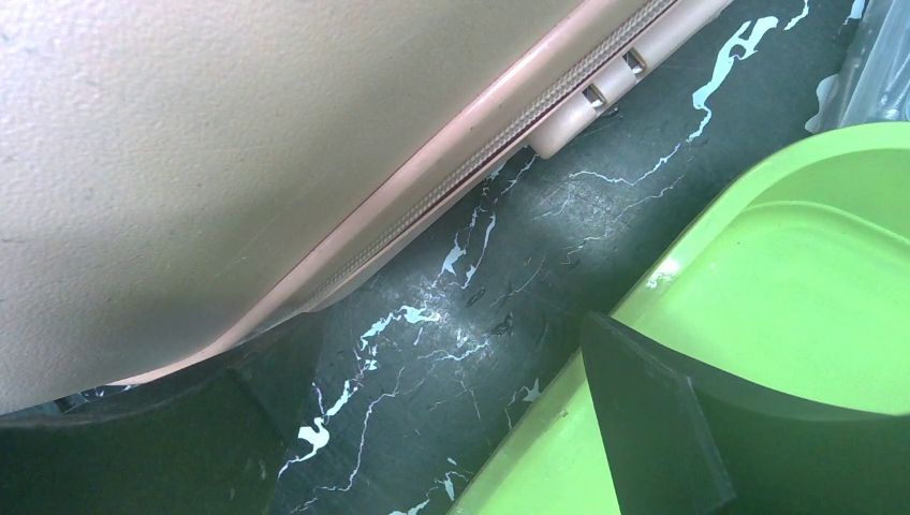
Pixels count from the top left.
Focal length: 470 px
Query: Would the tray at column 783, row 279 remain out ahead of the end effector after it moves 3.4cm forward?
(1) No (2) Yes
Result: (2) Yes
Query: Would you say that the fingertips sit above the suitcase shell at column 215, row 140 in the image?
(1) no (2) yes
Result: (1) no
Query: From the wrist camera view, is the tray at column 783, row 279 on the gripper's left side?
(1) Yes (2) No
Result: (2) No
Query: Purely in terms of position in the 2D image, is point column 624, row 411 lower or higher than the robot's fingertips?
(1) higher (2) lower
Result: (2) lower
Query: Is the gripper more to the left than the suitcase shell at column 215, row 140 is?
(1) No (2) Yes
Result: (1) No
